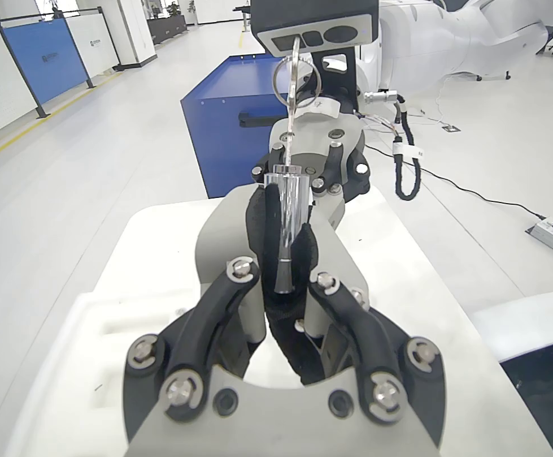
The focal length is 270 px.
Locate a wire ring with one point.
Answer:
(295, 78)

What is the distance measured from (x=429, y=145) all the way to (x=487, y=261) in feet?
3.93

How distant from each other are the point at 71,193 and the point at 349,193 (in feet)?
7.48

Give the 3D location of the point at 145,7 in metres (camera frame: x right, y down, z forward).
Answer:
(-2.975, -4.979, 5.655)

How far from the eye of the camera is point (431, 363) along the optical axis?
68 mm

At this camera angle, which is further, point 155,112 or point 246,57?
point 155,112

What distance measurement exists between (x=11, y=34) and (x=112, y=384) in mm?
4618

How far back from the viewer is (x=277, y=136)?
20.7 centimetres

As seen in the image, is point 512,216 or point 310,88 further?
point 512,216

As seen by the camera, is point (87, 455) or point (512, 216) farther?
point (512, 216)

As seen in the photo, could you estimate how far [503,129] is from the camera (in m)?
2.16

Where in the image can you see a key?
[290, 135]

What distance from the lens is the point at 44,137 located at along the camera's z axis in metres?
2.80

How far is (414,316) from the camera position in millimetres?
398

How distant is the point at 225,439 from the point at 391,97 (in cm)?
25.7

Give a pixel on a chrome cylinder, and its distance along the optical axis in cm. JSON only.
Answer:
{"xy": [285, 215], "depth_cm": 11.7}

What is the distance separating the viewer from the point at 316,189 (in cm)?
18.0

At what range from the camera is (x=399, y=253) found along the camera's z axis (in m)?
0.49

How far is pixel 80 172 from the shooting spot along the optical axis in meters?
2.12

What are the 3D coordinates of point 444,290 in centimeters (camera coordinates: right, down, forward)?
(27.0, 10.0, 42.4)
